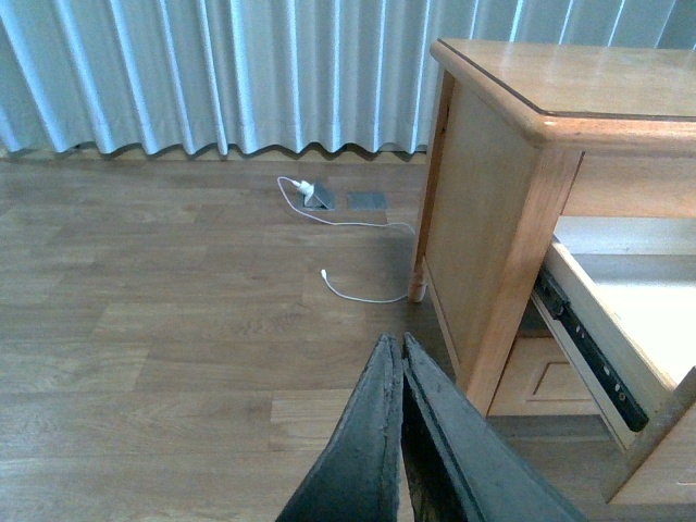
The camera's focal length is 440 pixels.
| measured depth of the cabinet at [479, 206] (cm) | 52 |
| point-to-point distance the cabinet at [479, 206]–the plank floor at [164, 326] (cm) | 67 |
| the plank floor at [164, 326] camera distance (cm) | 88 |
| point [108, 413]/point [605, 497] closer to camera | point [605, 497] |
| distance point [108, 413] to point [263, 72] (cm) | 114 |
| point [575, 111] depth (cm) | 34 |
